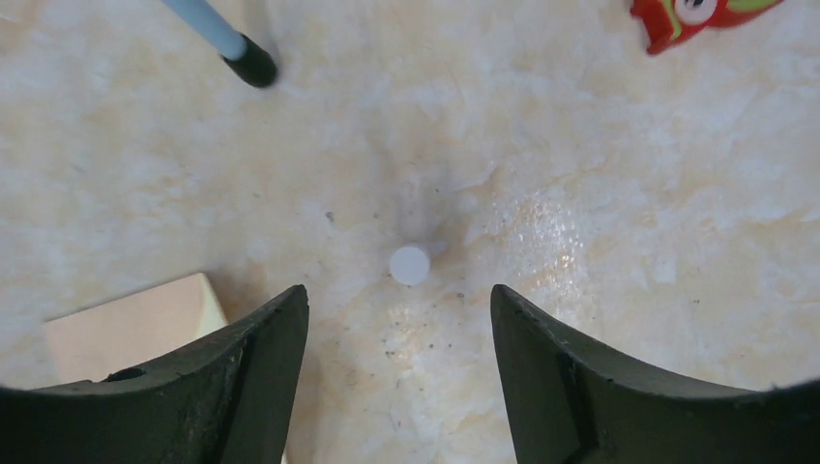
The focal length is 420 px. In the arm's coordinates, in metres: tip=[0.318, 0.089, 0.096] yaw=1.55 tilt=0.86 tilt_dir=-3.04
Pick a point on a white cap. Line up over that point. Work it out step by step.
White cap: at (408, 260)
Going straight down, the gripper lands at: (417, 273)
Gap right in the picture ≈ -0.005 m
Gap up in the picture ≈ 0.007 m
Picture right, in the arm's axes = (cos(yaw), sin(yaw)) = (cos(1.55), sin(1.55)) = (0.021, 1.000)
Picture up, in the arm's axes = (-sin(yaw), cos(yaw)) = (-1.000, 0.021)
Move = gap right * picture right + gap up * picture up = -0.005 * (0.021, 1.000) + 0.007 * (-1.000, 0.021) = (-0.007, -0.005) m
Target = tip + move = (0.318, 0.089) + (-0.007, -0.005) = (0.311, 0.084) m
Length of the move = sqrt((-0.007)^2 + (-0.005)^2) = 0.009 m
Lined up before the move (within 0.02 m)? 0.009 < 0.02, so yes
